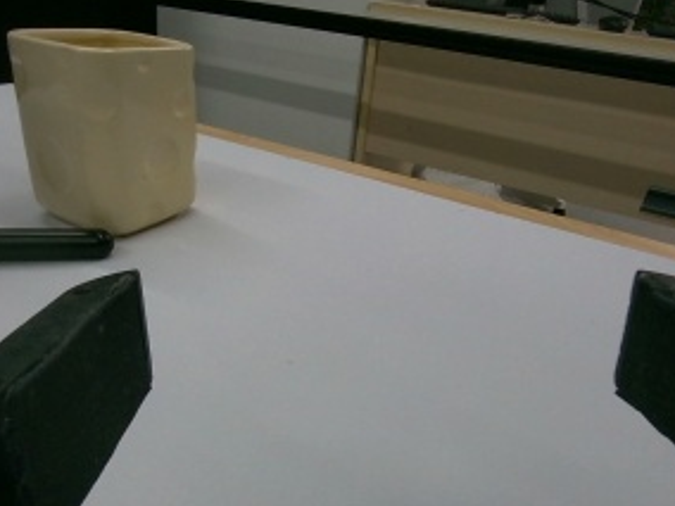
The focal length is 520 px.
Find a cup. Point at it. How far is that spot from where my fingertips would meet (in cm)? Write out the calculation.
Where the fingertips would meet: at (377, 288), depth ≈ 11.2 cm
Cup: at (105, 79), depth ≈ 26.6 cm
Ahead = object depth − fingertip depth = 26.6 − 11.2 = 15.4 cm
Right of the fingertips ≈ -12.8 cm
Down from the fingertips ≈ -9.9 cm
Straight-line distance = √(ahead² + right² + down²) = √(15.4² + (-12.8)² + (-9.9)²) = 22.3 cm
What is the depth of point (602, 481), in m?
0.190
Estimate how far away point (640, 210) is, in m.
1.322
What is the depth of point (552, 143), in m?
1.358
